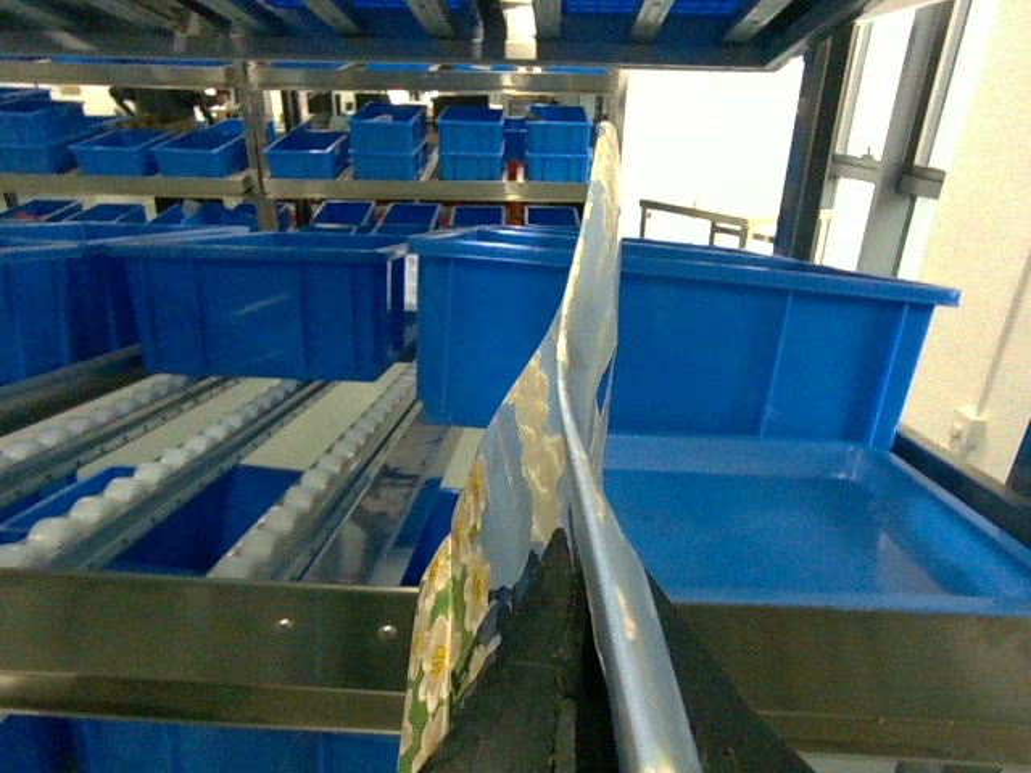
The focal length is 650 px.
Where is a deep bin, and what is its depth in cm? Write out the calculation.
Position in the image: (302, 305)
Opposite edges: (134, 305), (401, 305)
Size in pixels = 401 - 134 = 267 px
Physical size ≈ 32.3 cm
Depth = focal length × physical size / size in pixels = 650 × 32.3 / 267 = 78.6 cm
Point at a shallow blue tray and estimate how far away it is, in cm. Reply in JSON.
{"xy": [732, 519], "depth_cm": 48.0}
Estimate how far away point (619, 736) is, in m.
0.07
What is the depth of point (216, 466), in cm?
63.8
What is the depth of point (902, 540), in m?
0.46
